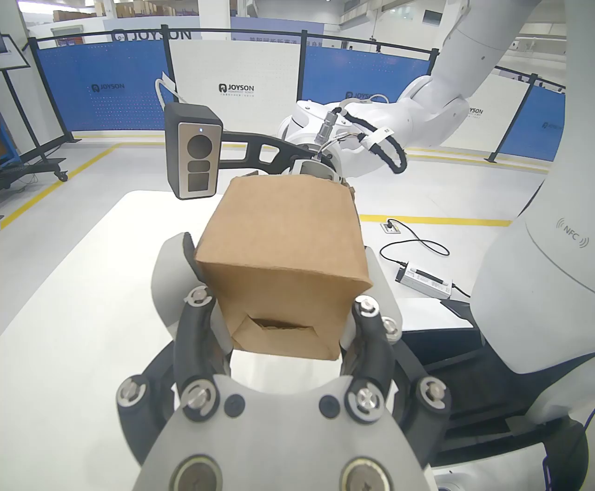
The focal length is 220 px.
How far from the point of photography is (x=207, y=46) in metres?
2.21

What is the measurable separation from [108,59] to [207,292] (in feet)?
11.59

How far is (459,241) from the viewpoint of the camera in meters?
1.59

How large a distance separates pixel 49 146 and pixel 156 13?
2245 mm

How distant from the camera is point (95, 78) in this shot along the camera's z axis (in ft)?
7.60

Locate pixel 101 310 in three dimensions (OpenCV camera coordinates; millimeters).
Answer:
(-298, 99, 348)

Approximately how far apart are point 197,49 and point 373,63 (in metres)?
1.92

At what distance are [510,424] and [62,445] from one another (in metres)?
0.96

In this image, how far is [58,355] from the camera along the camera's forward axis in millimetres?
286

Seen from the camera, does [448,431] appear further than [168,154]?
Yes

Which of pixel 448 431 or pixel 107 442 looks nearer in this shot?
pixel 107 442

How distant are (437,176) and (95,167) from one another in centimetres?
369.3

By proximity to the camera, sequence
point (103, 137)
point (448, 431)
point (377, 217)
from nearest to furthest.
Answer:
point (448, 431)
point (377, 217)
point (103, 137)

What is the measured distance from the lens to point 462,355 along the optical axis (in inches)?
23.58

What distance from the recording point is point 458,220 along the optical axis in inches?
71.12

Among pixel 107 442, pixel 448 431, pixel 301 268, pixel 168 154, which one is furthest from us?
pixel 448 431

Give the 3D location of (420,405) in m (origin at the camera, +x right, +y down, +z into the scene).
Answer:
(0.042, 0.048, 0.065)

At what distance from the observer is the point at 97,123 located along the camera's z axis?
2.64m

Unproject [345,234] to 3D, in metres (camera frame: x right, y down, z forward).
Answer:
(0.029, -0.008, 0.108)

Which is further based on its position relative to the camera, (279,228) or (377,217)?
(377,217)

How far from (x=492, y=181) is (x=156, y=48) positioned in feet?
13.19

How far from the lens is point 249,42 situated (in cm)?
220.5

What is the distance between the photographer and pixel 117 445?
8.81 inches
